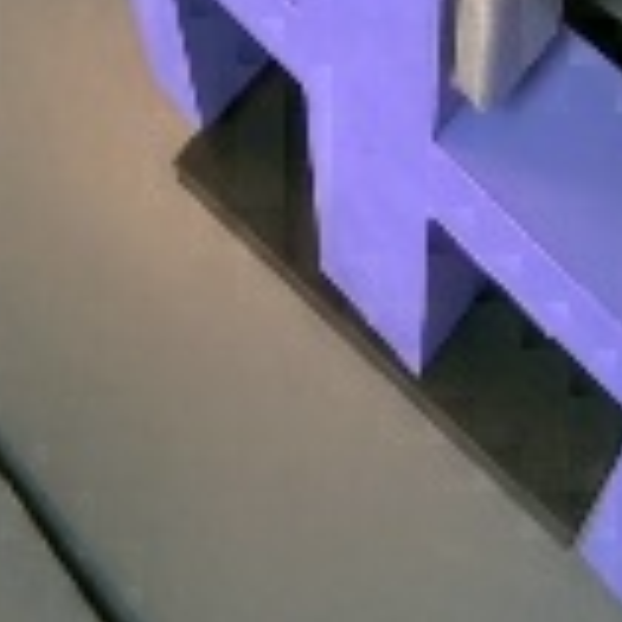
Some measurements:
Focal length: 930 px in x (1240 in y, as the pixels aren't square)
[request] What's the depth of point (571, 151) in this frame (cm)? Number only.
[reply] 14.5
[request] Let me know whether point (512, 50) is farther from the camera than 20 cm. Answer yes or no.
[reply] No
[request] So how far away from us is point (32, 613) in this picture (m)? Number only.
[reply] 0.348
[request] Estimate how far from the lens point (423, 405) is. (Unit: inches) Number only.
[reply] 8.2
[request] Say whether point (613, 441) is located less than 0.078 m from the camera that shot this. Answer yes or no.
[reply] No
